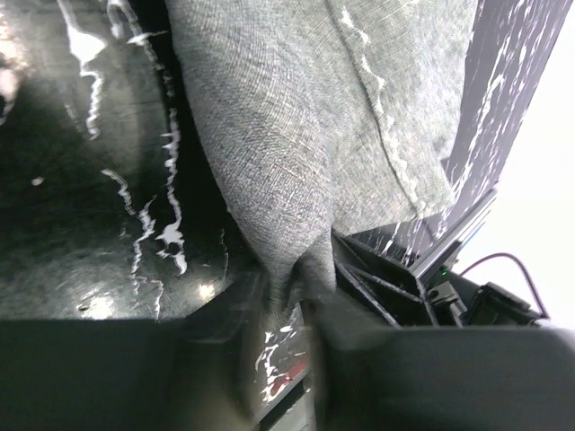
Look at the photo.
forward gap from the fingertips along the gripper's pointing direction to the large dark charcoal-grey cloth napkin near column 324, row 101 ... 7 centimetres.
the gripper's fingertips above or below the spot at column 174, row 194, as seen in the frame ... Below.
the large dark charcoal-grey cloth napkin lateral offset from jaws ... Right: 2 centimetres.
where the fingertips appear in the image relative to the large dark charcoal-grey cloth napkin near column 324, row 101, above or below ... Below.
